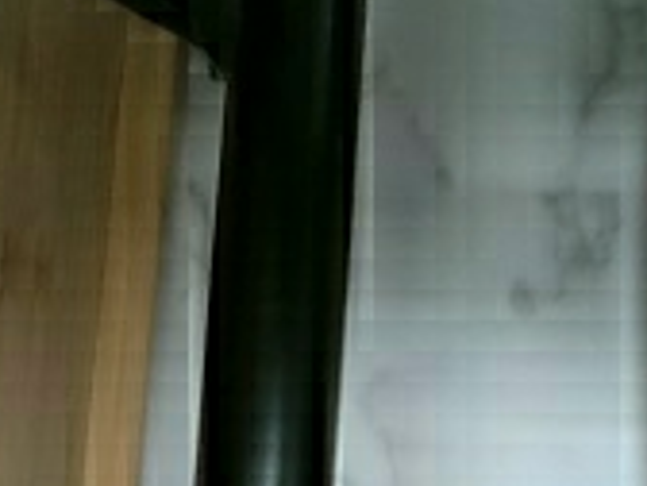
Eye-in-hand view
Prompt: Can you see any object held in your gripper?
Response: No, none visible.

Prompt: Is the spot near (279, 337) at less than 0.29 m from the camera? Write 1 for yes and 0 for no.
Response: 1

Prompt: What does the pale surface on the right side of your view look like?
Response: It is a pale grey-white surface with darker, marble-like veins.

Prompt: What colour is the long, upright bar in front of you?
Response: The long, upright bar is black.

